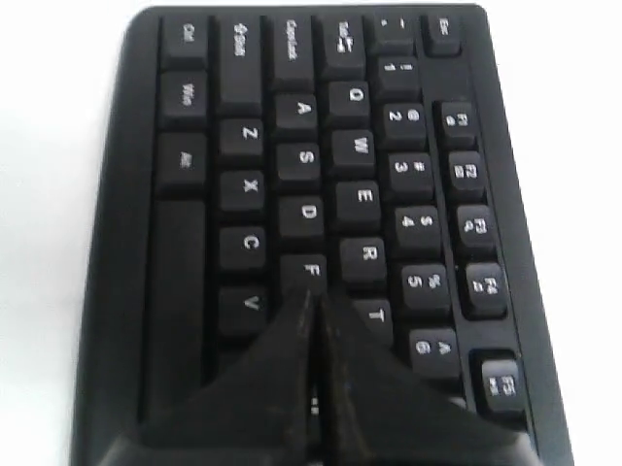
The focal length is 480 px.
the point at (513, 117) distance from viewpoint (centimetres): 19.8
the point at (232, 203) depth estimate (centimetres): 15.5
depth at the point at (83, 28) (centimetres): 19.2
